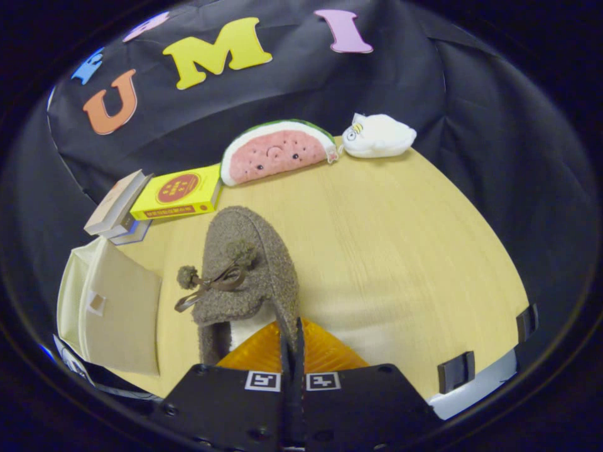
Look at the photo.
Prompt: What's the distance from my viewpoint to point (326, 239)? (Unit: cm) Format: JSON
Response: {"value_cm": 34.9}

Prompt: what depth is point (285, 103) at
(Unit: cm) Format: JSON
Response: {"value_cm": 60.7}

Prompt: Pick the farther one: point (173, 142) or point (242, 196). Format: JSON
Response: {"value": "point (173, 142)"}

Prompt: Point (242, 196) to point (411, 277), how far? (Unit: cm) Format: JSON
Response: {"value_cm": 41.5}

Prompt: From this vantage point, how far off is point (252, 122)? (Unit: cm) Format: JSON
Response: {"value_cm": 64.5}

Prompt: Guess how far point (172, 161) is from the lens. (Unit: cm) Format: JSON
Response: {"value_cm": 68.1}

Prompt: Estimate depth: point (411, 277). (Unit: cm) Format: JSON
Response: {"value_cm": 26.7}

